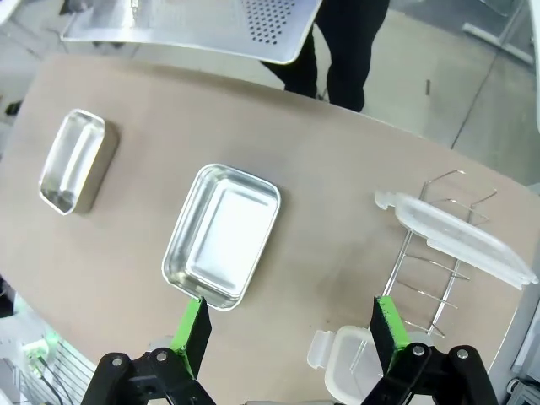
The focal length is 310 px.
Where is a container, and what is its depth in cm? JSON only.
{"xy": [231, 206], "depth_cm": 45.6}
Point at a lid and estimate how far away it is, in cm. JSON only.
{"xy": [466, 248], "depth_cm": 24.2}
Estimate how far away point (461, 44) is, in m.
1.249
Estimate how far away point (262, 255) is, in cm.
44.2
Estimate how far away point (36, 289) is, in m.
0.526
